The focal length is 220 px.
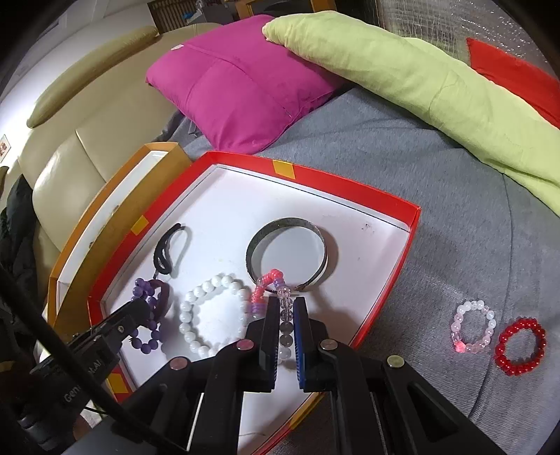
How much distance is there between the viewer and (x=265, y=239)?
179 millimetres

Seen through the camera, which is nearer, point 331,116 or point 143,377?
point 143,377

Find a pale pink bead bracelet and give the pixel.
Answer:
(473, 326)

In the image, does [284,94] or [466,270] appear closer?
[466,270]

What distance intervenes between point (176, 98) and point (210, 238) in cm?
29.7

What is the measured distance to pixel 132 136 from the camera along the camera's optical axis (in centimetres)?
34.6

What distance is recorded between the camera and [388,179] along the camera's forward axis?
0.194 metres

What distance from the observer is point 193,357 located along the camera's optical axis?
141mm

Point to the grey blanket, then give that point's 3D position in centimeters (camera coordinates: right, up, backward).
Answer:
[438, 174], at (17.0, 7.9, -18.4)

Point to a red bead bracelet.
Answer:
[522, 347]

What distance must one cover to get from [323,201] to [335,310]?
3.69 inches

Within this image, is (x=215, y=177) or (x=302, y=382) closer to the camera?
(x=302, y=382)

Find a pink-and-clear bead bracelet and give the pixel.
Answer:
(270,280)

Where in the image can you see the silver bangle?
(287, 223)

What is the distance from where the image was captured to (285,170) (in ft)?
0.634

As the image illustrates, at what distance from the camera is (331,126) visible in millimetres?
268

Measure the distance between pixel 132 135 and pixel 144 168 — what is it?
0.119m

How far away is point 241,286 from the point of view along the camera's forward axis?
16.1cm

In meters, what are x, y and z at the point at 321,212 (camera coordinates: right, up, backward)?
(0.032, 0.028, -0.177)

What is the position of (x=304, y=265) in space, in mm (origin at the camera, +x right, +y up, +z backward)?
(15, -14, -156)

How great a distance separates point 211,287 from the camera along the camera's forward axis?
16.4 centimetres

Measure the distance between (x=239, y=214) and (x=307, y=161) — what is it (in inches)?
3.93
